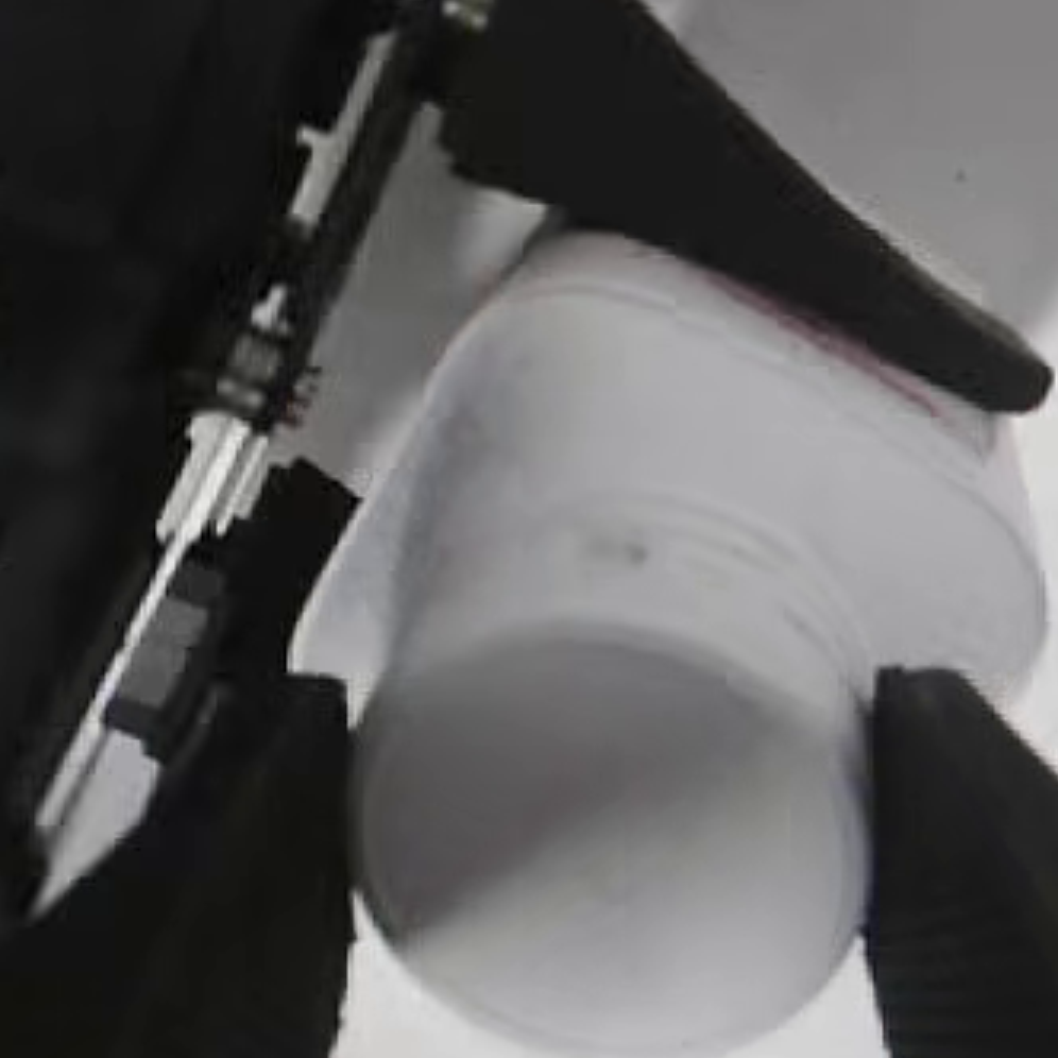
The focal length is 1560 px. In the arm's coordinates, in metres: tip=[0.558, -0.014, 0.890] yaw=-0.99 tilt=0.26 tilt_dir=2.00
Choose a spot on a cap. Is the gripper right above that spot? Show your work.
Cap: at (610, 820)
Spot straight below the gripper: (617, 789)
Gap right in the image ≈ 0.002 m
Gap up in the image ≈ 0.005 m
Image right, in the arm's axes = (cos(yaw), sin(yaw)) = (cos(-0.99), sin(-0.99)) = (0.549, -0.836)
Image up, in the arm's axes = (-sin(yaw), cos(yaw)) = (0.836, 0.549)
Move = gap right · image right + gap up · image up = 0.002 · (0.549, -0.836) + 0.005 · (0.836, 0.549) = (0.005, 0.001) m
Goal = tip + move = (0.558, -0.014) + (0.005, 0.001) = (0.563, -0.013) m
Distance to move = √(0.005² + 0.001²) = 0.005 m
Lined up (within 0.02 m)? 0.005 < 0.02, so yes
